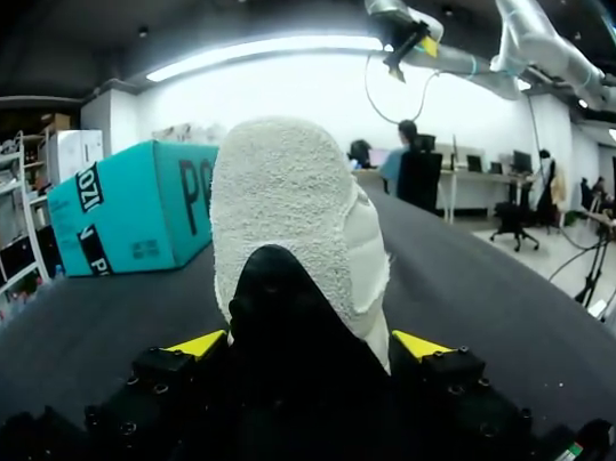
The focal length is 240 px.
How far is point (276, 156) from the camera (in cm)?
7.4
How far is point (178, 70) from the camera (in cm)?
216.6
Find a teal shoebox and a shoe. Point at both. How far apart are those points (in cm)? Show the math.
Teal shoebox: pixel (133, 205), depth ≈ 22.5 cm
Shoe: pixel (287, 201), depth ≈ 7.7 cm
Gap in the image plane ≈ 20.5 cm
Depth gap = 22.5 − 7.7 = 14.8 cm
Distance = √(gap in the image plane² + depth gap²) = √(20.5² + 14.8²) = 25.3 cm
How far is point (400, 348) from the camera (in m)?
0.09
